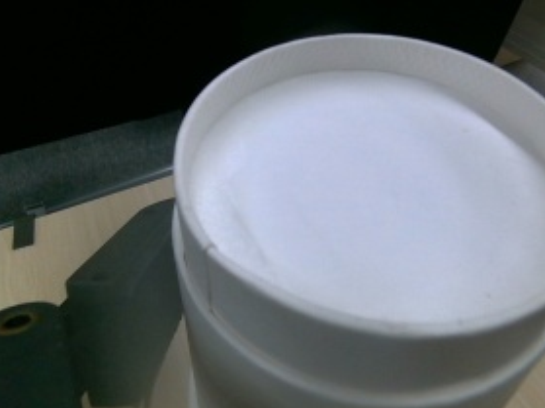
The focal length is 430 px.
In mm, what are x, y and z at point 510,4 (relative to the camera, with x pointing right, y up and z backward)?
(626, 524, -1048)

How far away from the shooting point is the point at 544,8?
4.145 feet

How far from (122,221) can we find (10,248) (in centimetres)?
13.3

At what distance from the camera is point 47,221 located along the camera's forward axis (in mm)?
530

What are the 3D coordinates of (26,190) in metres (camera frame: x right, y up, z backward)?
(-0.829, 0.047, -1.509)

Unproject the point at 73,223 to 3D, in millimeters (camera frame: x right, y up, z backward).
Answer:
(-233, -23, -521)

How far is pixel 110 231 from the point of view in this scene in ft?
1.64

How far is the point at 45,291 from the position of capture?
0.47 m

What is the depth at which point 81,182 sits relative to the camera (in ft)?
5.00

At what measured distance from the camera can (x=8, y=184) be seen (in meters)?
1.52

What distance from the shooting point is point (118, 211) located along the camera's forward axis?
51.5 centimetres

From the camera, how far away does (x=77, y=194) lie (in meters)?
1.49

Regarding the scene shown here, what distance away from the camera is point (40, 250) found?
503 mm
